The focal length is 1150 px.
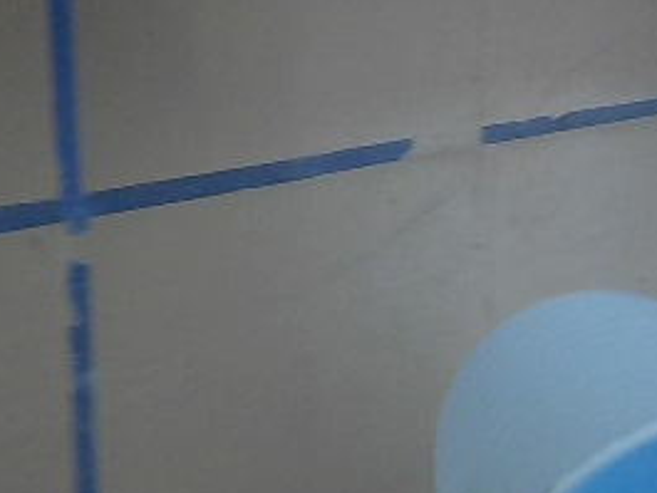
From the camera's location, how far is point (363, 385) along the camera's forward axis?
569 millimetres

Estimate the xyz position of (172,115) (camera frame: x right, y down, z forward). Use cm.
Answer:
(-6.4, -5.4, 47.1)

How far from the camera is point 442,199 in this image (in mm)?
589

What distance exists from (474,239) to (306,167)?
12.8 cm

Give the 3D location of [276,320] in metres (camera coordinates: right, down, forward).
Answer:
(-0.024, 0.034, 0.525)

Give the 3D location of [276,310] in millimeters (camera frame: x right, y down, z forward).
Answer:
(-24, 29, 524)

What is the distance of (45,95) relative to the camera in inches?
17.02

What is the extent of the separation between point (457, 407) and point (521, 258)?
456 millimetres

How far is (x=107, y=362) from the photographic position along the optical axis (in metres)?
0.467

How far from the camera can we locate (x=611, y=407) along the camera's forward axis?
14.6cm

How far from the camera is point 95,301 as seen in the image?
45.9cm

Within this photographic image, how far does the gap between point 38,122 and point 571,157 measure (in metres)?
0.336

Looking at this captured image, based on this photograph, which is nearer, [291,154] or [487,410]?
[487,410]

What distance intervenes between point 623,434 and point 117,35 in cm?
34.9

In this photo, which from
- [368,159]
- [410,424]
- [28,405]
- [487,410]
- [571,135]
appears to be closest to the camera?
[487,410]

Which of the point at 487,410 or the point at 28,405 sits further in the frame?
the point at 28,405

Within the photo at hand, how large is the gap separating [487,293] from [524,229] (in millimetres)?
44

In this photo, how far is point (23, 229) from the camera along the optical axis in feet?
1.424

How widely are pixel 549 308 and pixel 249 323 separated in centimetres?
32.2

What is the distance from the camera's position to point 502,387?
178 mm

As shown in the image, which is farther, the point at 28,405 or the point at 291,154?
the point at 291,154

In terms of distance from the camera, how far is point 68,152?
0.441 meters

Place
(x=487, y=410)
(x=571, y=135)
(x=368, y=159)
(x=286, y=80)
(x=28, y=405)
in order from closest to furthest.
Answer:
(x=487, y=410)
(x=28, y=405)
(x=286, y=80)
(x=368, y=159)
(x=571, y=135)
